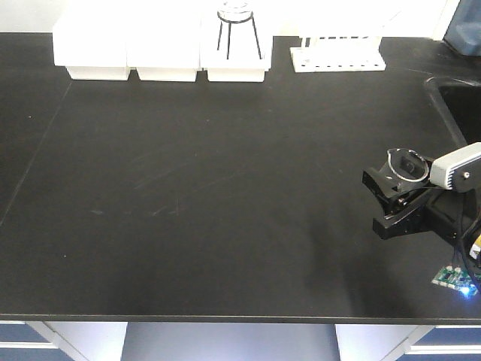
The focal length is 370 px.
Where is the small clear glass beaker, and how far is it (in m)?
(408, 168), 0.480 m
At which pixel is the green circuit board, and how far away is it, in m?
(449, 276), 0.380 m
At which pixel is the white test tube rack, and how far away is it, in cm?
(316, 53), 89.2 cm
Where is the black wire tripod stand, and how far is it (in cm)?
(254, 25), 96.9 cm
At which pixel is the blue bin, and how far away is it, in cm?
(464, 32), 92.7 cm
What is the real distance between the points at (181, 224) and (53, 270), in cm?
20.2
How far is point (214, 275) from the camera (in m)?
0.555
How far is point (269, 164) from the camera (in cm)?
70.0
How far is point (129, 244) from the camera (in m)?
0.589
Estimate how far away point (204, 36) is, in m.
0.806
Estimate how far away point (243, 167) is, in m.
0.699
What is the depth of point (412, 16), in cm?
96.0
